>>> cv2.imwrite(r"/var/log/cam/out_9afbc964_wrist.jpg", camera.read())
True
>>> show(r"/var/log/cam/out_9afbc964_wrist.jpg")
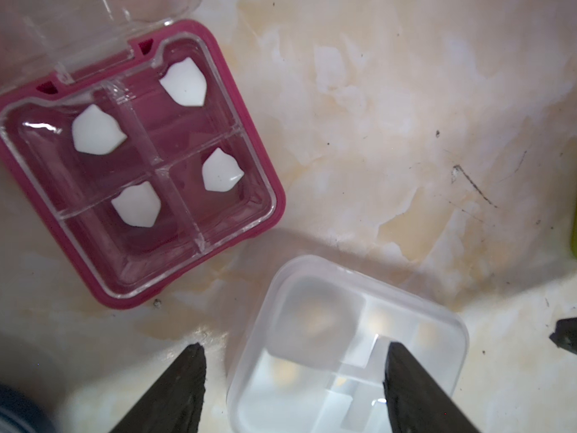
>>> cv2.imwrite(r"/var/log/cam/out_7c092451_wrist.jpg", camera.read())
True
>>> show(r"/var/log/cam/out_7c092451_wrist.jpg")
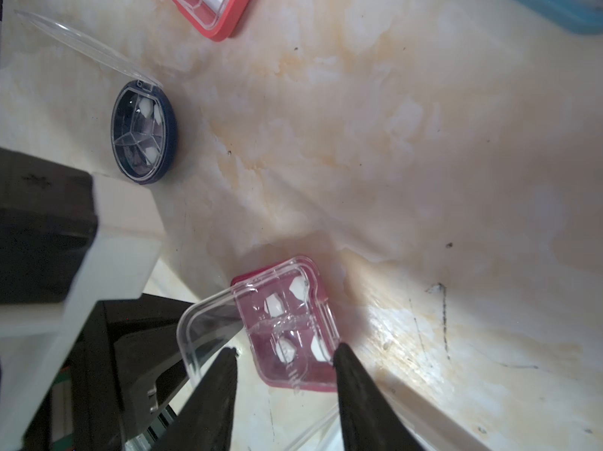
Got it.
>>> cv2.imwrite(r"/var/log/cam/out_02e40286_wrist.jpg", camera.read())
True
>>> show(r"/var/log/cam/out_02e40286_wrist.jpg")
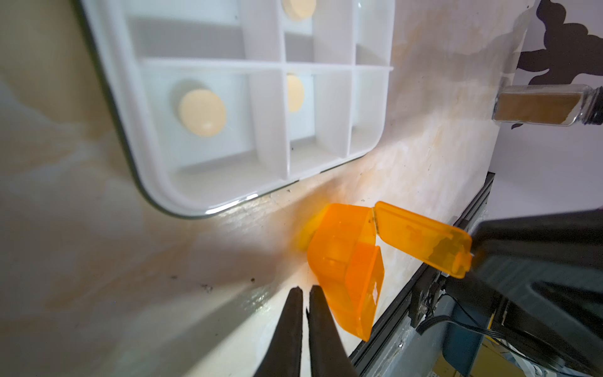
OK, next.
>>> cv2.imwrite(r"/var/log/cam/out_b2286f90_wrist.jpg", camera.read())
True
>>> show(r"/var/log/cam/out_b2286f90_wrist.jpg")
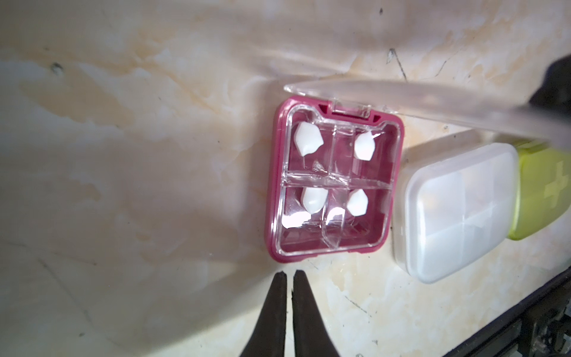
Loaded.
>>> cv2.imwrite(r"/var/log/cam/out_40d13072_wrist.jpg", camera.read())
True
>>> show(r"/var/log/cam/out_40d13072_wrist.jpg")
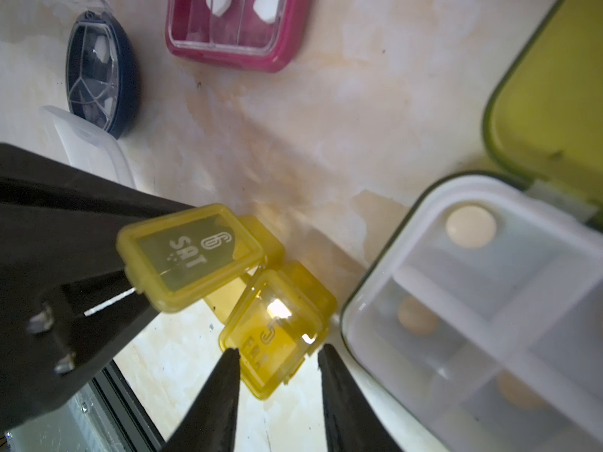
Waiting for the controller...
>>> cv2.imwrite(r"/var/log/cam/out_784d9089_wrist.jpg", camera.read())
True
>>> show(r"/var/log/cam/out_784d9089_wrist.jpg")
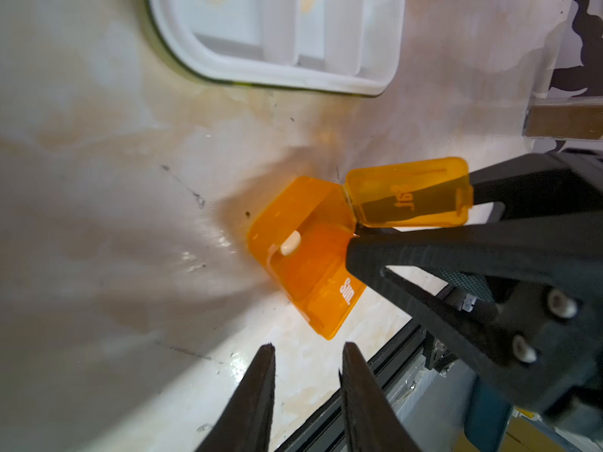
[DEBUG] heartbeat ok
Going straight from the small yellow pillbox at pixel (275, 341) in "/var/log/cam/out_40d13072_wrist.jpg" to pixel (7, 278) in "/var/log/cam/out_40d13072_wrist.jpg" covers 75 mm.
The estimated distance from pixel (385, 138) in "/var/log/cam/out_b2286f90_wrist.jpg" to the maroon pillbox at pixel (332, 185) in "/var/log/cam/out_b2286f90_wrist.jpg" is 36 mm.
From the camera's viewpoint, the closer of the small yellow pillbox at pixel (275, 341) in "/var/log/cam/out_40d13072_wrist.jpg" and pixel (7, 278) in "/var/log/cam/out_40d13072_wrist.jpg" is pixel (7, 278) in "/var/log/cam/out_40d13072_wrist.jpg".
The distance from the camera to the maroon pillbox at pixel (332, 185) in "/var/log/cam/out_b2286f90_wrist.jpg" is 96 mm.
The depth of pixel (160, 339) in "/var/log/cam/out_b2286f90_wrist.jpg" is 89 mm.
